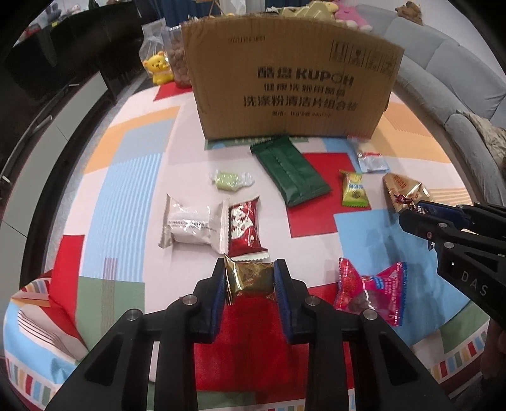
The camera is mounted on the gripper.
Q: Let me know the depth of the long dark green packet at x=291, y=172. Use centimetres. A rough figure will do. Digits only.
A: 20
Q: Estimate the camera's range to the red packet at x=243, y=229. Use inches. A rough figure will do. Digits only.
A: 6
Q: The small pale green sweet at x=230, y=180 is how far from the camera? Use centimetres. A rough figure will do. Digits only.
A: 20
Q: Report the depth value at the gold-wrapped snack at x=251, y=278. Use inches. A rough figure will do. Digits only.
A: 4
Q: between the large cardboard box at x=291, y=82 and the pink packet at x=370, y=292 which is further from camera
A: large cardboard box
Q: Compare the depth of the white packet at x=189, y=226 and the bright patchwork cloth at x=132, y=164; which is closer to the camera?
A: white packet
